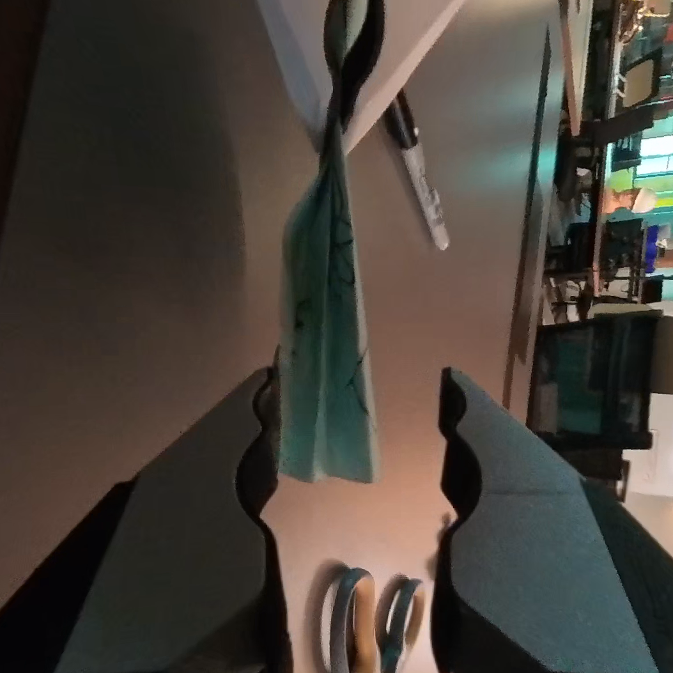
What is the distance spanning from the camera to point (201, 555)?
7.6 cm

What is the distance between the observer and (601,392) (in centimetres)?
133.4

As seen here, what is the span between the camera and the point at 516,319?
65.8cm

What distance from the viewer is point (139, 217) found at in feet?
0.526

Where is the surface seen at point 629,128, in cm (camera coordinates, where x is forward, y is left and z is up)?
(407.3, -222.5, 150.9)

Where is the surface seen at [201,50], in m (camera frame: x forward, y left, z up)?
(0.185, 0.042, 0.089)

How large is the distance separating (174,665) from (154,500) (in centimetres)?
3.3

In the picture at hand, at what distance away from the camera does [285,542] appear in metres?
0.221

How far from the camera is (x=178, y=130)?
17.5cm

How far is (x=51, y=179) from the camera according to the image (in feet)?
0.453

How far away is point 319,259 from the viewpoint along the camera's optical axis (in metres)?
0.160

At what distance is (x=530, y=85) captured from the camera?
0.662 meters

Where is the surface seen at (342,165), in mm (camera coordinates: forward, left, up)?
(157, -3, 46)
